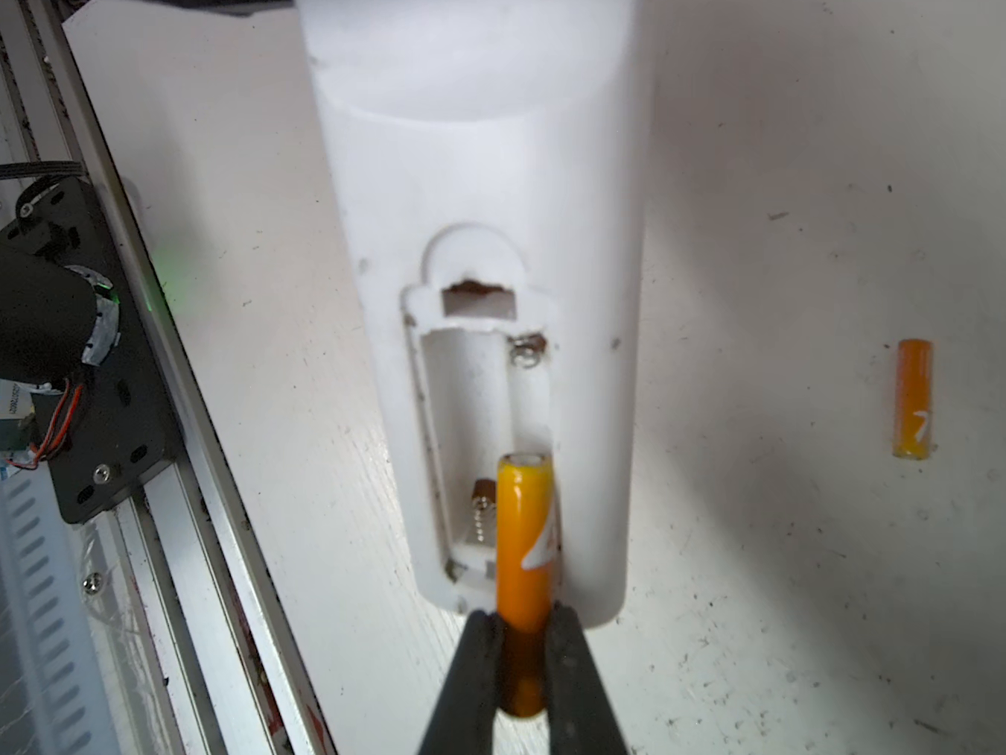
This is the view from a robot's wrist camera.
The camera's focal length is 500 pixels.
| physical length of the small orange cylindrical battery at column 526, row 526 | 4.4 cm |
